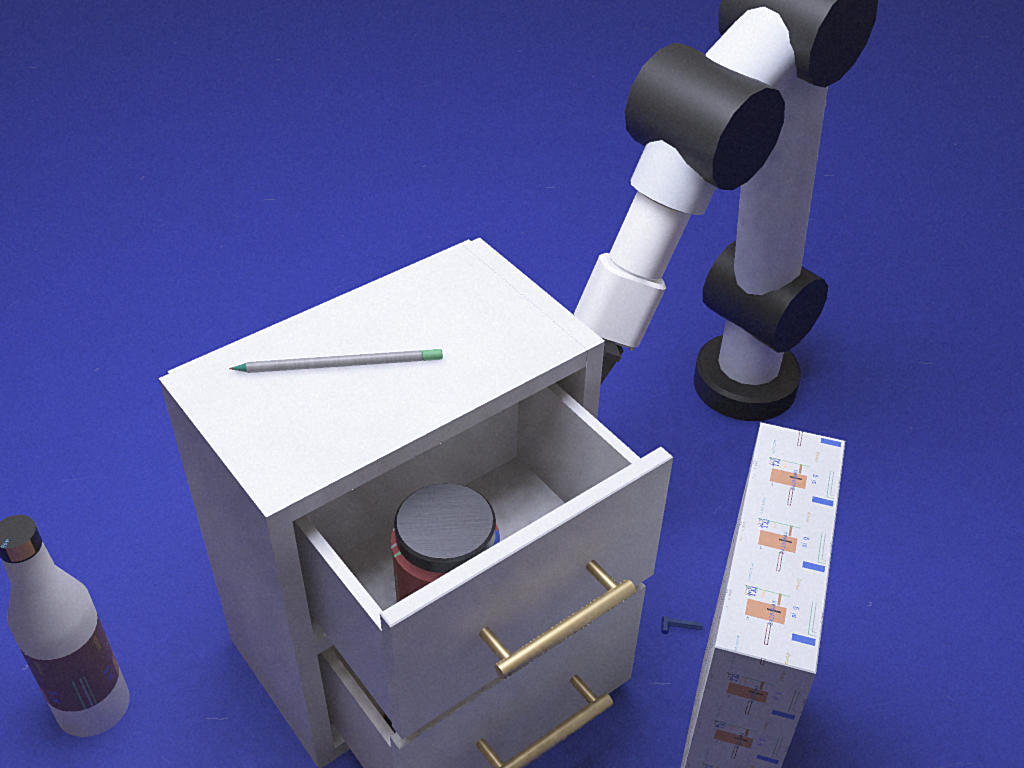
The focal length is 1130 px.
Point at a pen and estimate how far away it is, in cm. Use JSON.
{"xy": [340, 361], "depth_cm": 78.6}
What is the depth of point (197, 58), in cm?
174.9
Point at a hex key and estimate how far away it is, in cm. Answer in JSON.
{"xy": [678, 623], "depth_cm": 101.4}
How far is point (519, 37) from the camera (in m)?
1.81
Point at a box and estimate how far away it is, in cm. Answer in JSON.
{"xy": [768, 605], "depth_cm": 67.2}
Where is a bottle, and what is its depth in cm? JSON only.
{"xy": [60, 635], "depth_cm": 83.9}
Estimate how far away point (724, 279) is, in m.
1.13
